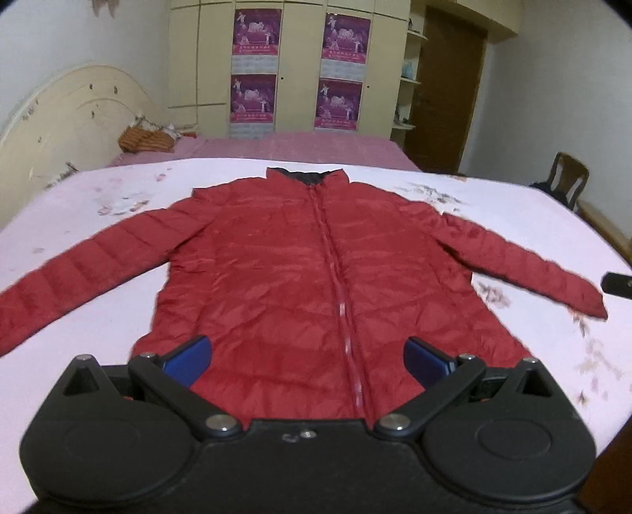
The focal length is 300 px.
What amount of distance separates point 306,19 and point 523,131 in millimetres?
2301

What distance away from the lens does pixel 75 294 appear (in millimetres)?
314

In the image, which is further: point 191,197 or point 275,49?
point 275,49

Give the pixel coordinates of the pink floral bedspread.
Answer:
(71, 222)

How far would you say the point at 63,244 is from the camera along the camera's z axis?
40.4 centimetres

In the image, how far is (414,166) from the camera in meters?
1.717

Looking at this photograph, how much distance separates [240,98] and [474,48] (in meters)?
2.684

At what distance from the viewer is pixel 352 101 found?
2.330m

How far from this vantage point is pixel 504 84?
2.227 meters

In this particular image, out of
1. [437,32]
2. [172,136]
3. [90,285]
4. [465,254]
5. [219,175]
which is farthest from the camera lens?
[437,32]

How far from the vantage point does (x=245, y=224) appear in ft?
1.577

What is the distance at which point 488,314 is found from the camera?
14.52 inches

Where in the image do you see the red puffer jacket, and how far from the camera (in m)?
(300, 285), 0.389 m

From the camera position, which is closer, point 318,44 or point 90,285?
point 90,285

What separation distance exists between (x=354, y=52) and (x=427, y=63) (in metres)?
1.028

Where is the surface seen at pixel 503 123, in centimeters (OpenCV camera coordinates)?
(210.2, -157.3, 240.8)

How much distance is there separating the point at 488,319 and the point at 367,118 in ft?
8.367

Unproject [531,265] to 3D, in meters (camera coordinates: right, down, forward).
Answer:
(0.449, -0.004, 0.476)

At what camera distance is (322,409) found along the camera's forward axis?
0.255m
